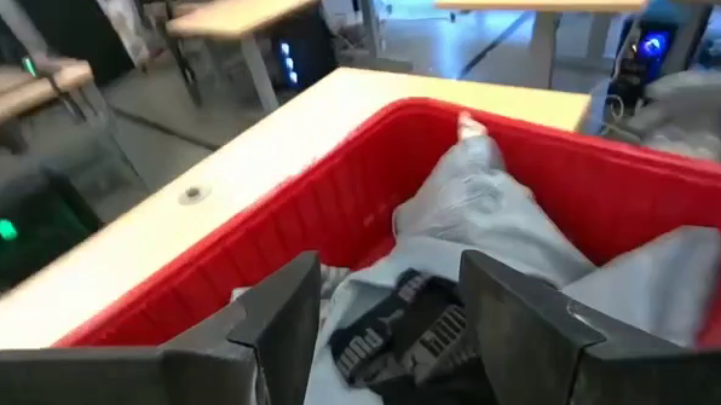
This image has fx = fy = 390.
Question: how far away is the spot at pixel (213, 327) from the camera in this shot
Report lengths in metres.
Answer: Approximately 0.065 metres.

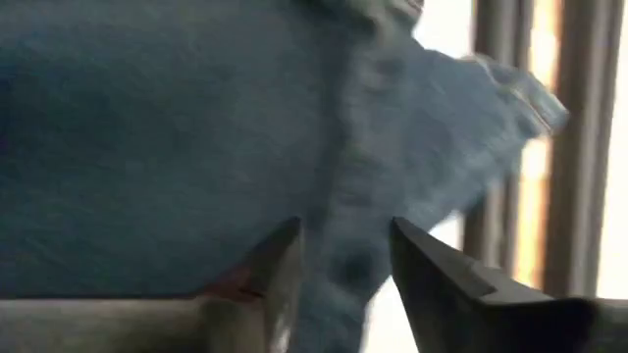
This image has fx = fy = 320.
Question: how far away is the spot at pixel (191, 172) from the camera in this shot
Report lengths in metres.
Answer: Approximately 0.142 metres.

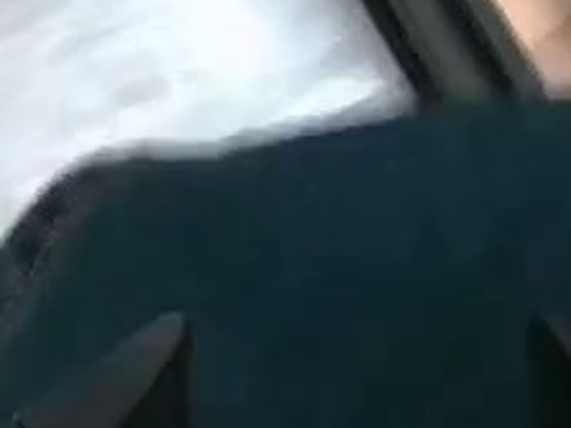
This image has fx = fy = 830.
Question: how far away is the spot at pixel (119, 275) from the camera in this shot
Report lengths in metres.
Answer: Approximately 0.178 metres.

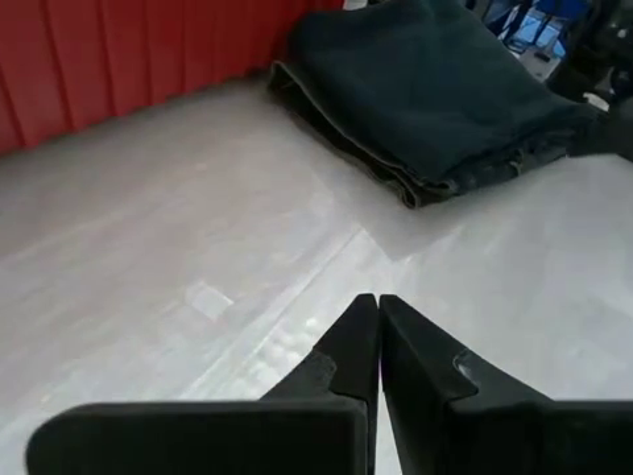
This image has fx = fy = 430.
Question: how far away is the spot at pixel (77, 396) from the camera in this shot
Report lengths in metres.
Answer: Approximately 0.210 metres.

